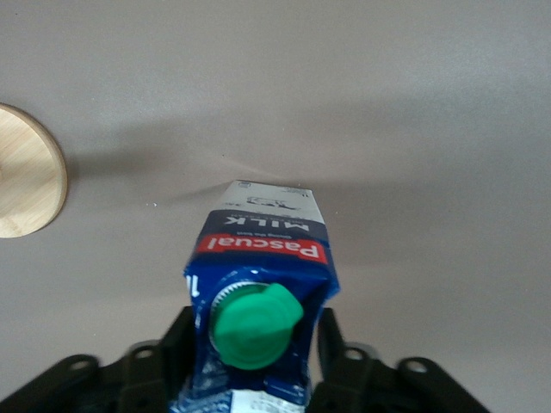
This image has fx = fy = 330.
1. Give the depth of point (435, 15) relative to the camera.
27.6 cm
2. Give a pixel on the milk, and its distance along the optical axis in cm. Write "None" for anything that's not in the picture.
(263, 232), 16.3 cm
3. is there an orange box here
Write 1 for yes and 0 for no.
0
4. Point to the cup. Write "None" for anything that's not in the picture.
None
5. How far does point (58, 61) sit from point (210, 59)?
13.1 cm
